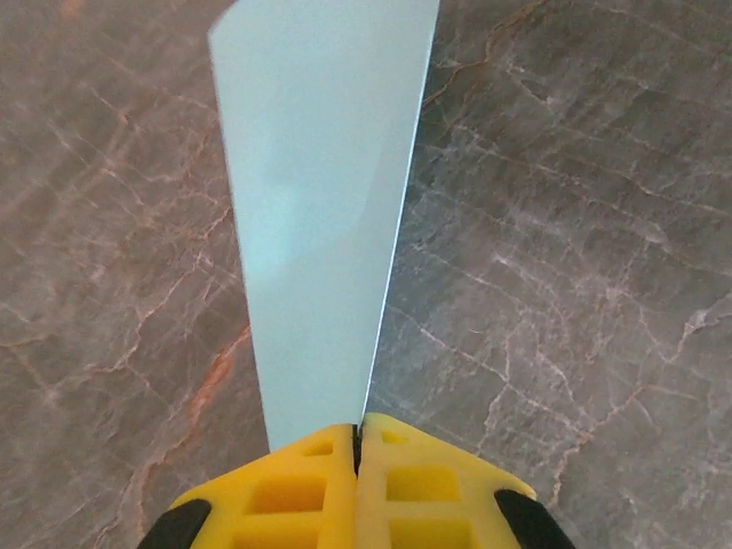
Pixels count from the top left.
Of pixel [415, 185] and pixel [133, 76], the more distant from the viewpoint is pixel [133, 76].
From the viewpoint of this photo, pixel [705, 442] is 95 millimetres away.
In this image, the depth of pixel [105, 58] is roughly 175 millimetres.
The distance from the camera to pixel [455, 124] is 130 millimetres.
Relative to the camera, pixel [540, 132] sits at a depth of 123 millimetres.
